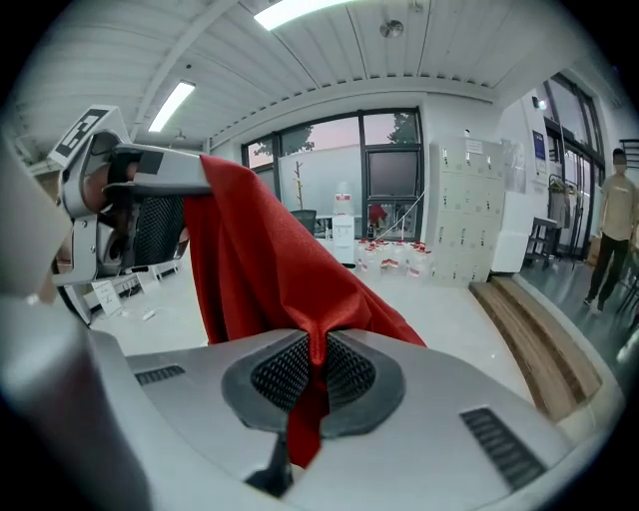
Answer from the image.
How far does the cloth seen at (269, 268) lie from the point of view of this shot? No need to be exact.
Looks like 0.10 m.
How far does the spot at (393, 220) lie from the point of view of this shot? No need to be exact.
Looks like 2.26 m.
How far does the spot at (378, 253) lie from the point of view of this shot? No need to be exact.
Looks like 1.84 m.
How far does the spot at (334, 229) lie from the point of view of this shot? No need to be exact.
Looks like 2.02 m.
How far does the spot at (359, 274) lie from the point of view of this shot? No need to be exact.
Looks like 2.01 m.
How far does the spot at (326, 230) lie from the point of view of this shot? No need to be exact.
Looks like 2.52 m.
